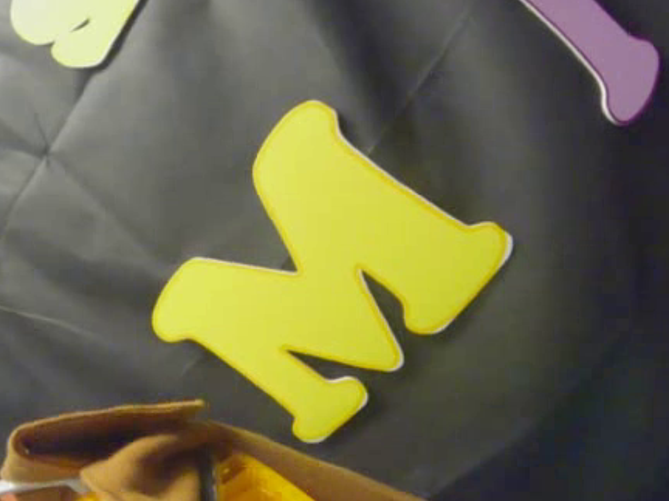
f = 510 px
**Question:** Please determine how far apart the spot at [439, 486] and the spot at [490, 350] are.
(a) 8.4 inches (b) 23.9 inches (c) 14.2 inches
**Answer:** a

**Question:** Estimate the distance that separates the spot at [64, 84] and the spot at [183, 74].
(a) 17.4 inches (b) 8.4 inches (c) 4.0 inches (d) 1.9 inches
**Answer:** b

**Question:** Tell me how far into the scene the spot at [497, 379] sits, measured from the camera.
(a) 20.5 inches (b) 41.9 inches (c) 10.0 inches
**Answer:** a

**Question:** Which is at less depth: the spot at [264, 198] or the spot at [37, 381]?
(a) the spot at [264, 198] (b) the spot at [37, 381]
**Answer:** a

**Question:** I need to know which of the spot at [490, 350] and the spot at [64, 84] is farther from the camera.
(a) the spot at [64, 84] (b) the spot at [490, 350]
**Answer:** a

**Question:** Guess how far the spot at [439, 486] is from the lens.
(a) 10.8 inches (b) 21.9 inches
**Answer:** b

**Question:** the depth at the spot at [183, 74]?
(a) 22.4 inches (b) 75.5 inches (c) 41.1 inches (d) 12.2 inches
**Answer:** a

